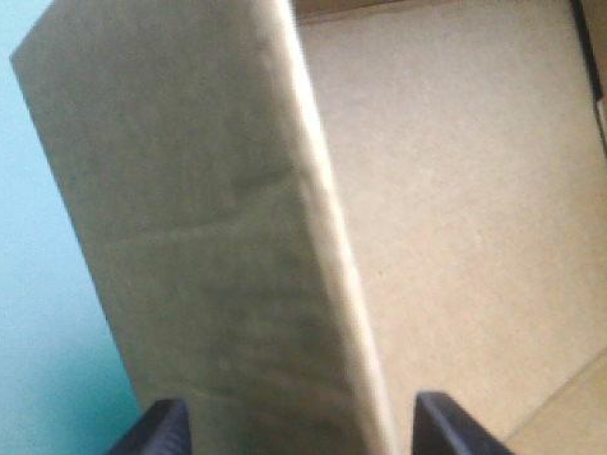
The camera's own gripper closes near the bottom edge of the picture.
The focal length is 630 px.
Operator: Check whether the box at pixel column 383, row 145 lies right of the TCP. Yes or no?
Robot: Yes
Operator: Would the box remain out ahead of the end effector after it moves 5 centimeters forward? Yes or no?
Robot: Yes
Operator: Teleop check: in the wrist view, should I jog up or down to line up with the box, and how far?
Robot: Up: 3.6 centimeters
